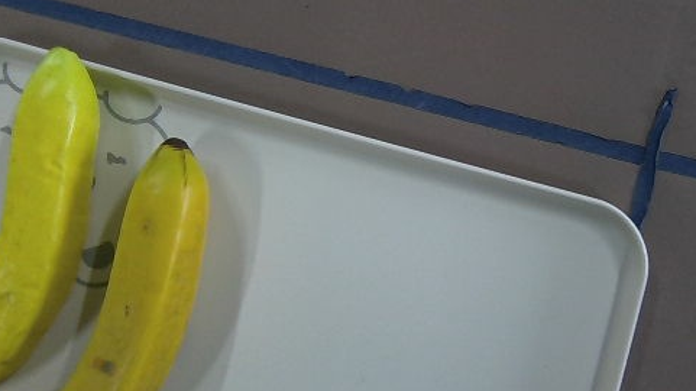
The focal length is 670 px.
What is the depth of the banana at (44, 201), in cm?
32.2
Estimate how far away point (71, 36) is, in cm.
35.4
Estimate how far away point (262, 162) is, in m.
0.350
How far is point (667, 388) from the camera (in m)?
0.347
